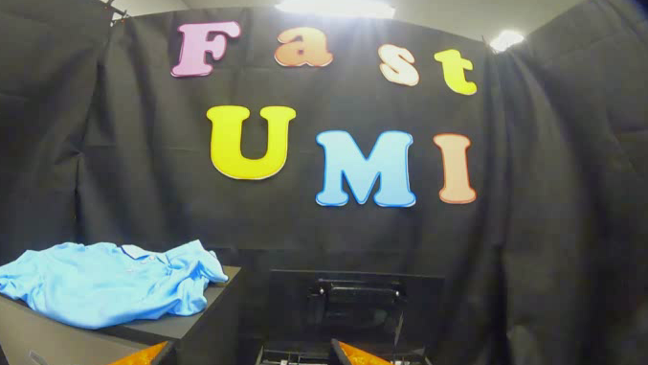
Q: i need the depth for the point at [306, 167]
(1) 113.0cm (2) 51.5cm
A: 1
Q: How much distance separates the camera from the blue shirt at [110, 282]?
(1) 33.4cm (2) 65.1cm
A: 1
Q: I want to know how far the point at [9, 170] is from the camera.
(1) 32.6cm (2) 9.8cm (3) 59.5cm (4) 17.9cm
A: 3
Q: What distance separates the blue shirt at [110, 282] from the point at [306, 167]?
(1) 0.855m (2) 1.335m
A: 1
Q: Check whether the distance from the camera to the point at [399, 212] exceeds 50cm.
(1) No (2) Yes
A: 2
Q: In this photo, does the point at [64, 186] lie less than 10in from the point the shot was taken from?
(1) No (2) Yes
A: 1
